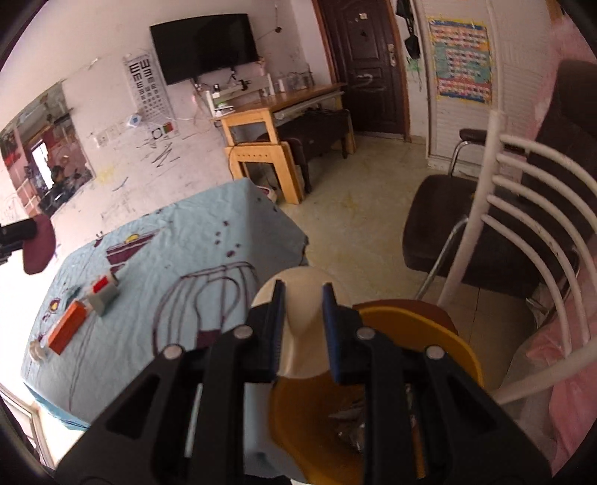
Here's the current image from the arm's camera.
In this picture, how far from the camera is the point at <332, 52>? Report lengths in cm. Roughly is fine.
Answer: approx. 204 cm
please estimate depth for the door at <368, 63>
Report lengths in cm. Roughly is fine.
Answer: approx. 195 cm
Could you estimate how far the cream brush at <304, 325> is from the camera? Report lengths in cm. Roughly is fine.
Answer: approx. 11 cm
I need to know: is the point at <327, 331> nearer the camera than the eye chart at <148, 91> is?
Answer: yes
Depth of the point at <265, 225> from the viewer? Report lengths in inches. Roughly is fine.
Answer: approx. 14 in
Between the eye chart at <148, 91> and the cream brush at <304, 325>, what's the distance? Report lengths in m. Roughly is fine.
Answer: approx. 1.80 m
